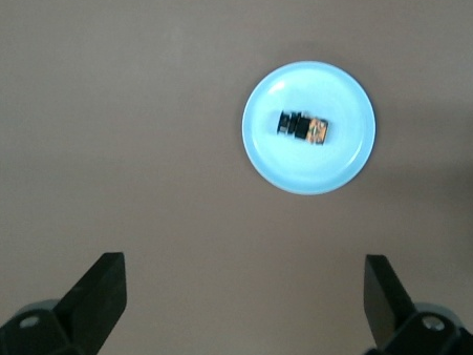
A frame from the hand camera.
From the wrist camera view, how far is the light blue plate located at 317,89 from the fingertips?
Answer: Estimated at 0.434 m.
